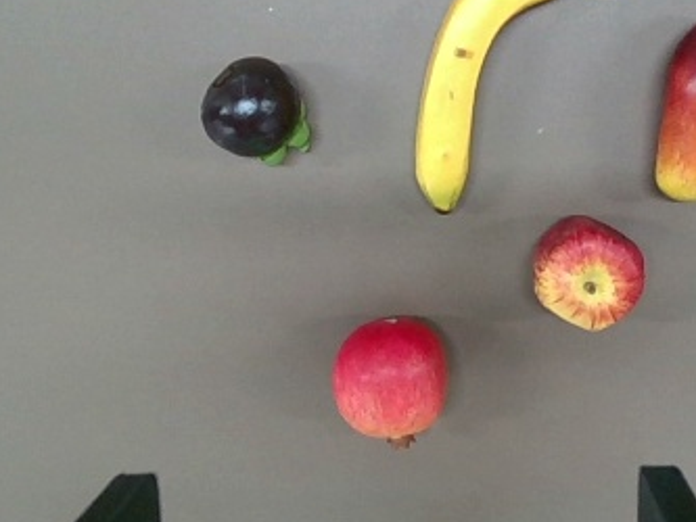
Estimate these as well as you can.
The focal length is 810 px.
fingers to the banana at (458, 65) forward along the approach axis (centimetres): 34
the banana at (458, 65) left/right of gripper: right
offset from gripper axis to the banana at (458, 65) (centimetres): right by 1, up by 10
